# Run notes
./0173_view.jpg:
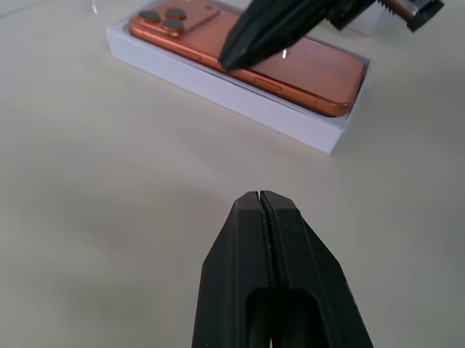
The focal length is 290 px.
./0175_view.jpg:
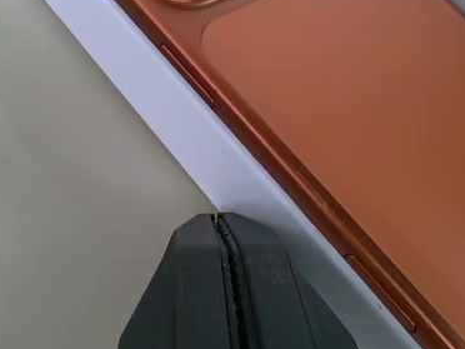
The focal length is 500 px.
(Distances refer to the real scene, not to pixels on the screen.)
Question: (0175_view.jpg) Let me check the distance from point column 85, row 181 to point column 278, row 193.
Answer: ~0.040 m

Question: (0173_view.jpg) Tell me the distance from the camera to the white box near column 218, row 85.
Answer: ~0.187 m

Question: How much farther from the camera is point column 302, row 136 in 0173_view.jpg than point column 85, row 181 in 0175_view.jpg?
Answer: 0.083 m

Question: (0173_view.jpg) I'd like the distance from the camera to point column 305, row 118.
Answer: ~0.171 m

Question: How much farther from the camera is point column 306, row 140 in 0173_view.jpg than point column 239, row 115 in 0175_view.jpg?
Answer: 0.093 m

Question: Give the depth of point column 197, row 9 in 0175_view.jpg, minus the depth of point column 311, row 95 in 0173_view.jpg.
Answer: -0.067 m

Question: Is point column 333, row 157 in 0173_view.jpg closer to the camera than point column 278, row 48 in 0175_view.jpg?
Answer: no

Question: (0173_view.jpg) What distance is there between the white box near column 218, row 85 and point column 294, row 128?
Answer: ~0.057 m

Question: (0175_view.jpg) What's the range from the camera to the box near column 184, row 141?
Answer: ~0.100 m

